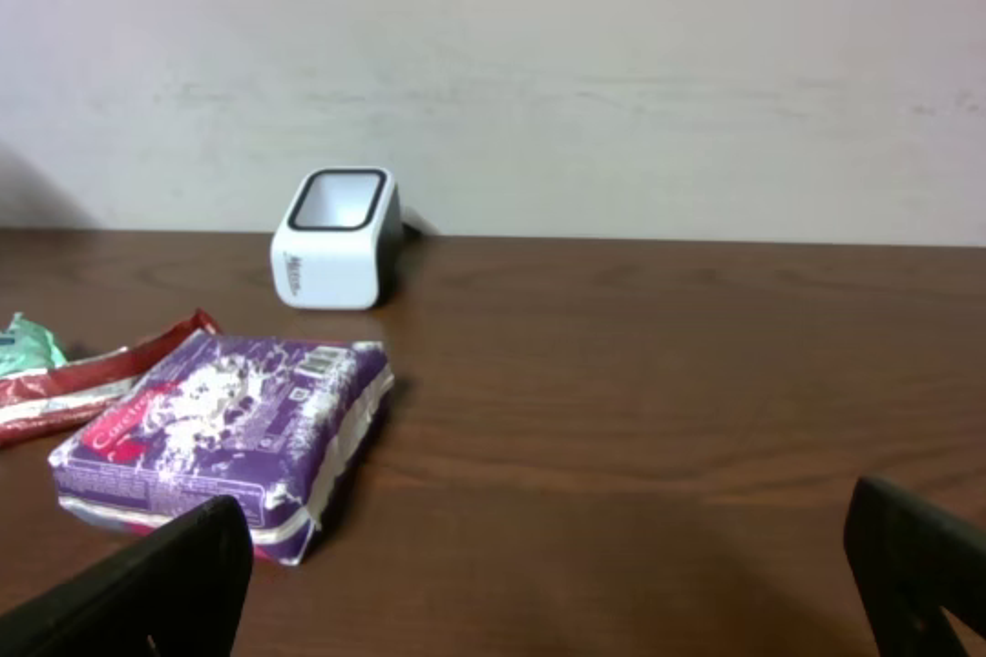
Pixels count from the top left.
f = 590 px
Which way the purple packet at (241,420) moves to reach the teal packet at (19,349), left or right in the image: left.
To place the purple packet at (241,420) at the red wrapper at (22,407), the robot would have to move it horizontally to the left in the image.
